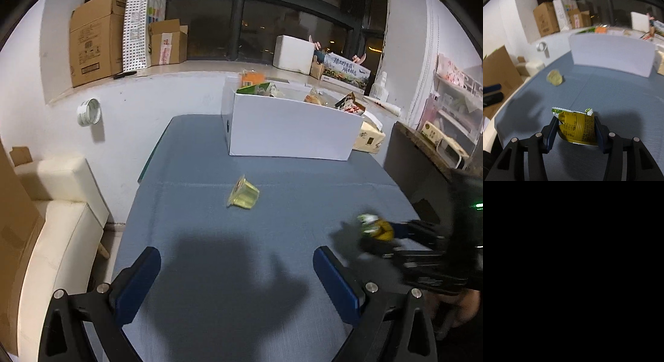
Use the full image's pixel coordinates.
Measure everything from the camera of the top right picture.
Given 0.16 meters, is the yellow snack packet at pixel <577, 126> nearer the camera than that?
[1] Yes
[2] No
1
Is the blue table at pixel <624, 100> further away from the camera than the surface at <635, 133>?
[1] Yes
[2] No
1
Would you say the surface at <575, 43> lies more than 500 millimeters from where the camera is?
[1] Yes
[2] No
2
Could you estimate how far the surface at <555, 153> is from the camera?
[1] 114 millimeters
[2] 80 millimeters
1
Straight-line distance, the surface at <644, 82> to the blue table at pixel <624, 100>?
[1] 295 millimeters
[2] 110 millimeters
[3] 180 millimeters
2
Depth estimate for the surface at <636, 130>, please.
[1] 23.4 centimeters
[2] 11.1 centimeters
2
